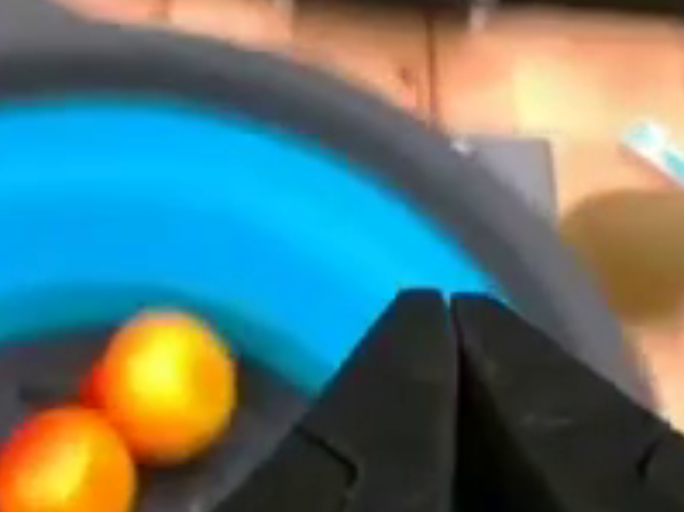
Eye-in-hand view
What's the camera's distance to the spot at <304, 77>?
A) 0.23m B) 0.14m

A

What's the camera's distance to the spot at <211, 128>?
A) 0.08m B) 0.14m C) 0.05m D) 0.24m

D

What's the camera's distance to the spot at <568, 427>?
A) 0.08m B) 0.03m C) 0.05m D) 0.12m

A

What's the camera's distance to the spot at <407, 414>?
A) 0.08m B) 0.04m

A

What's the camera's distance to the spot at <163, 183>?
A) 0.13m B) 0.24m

B

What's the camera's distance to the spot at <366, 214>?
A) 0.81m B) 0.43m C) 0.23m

C

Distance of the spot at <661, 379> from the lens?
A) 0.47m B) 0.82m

A

